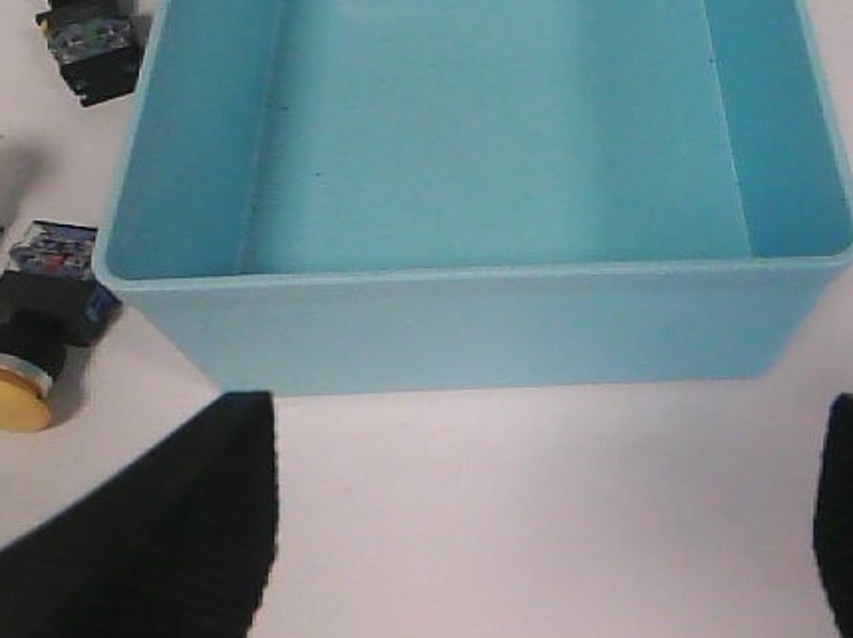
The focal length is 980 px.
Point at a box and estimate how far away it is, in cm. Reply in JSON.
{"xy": [486, 120], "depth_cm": 46.1}
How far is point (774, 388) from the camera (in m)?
0.40
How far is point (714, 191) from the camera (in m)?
0.44
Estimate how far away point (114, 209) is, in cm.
31.2
